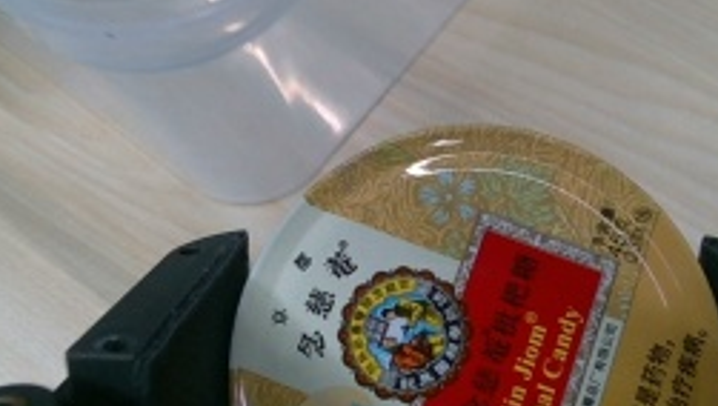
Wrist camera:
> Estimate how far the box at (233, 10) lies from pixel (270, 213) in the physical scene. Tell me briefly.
Roughly 3.8 in.
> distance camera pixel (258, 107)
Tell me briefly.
Estimated at 8.8 in.
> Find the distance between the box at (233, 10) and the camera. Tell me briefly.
Roughly 4.8 in from the viewpoint.
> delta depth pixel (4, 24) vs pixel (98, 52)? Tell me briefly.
Roughly 4.8 in.
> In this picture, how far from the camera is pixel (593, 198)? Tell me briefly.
3.0 in from the camera.
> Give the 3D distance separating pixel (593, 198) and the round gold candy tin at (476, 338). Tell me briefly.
About 0.9 in, straight-line.
